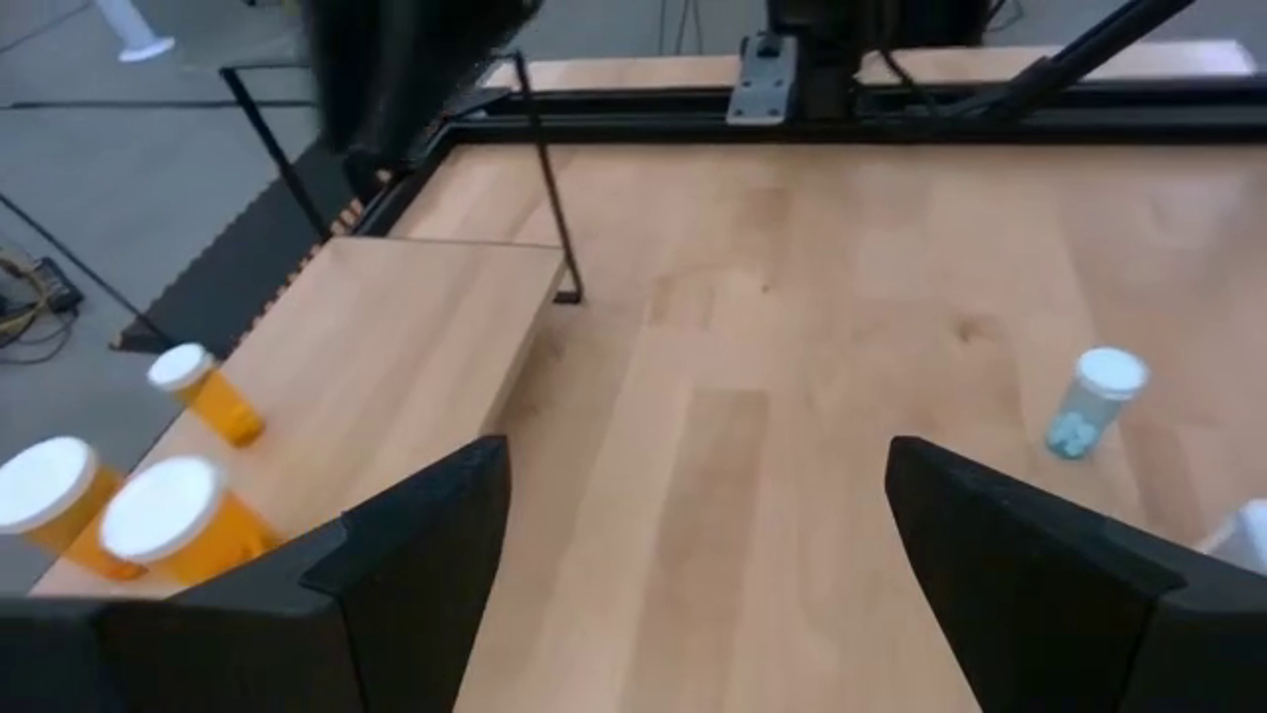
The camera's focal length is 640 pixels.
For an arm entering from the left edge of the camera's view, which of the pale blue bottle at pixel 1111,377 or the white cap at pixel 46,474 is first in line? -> the white cap
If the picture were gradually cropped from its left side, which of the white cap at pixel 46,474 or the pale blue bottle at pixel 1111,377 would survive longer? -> the pale blue bottle
